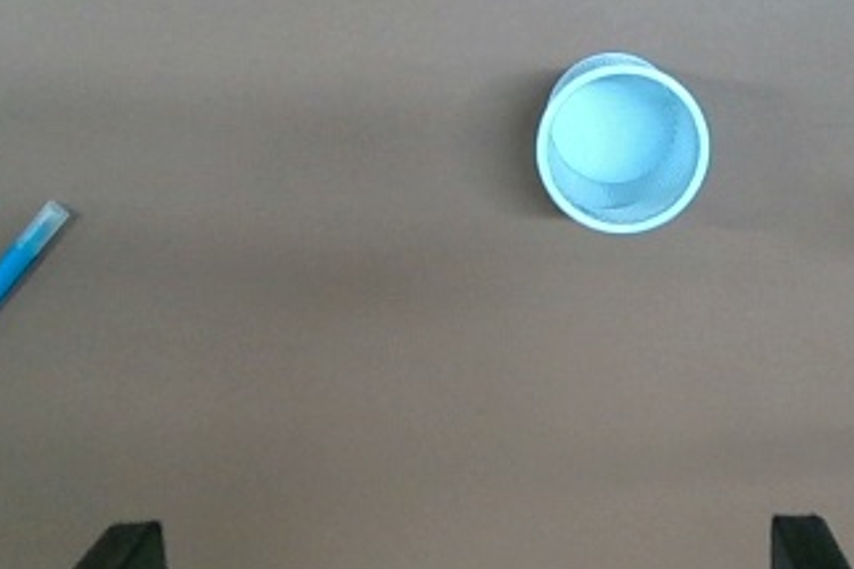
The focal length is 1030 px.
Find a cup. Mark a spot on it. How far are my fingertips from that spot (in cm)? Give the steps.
Where the fingertips would meet: at (470, 535), depth ~ 16.4 cm
Cup: at (622, 133), depth ~ 62.1 cm
Forward = object depth - fingertip depth = 62.1 - 16.4 = 45.7 cm
Right of the fingertips ~ 6.2 cm
Down from the fingertips ~ -7.8 cm
Distance = sqrt(forward**2 + right**2 + down**2) = sqrt(45.7**2 + 6.2**2 + (-7.8)**2) = 46.8 cm
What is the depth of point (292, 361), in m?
0.66
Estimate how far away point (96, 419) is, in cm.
67.0
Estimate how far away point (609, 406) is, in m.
0.66
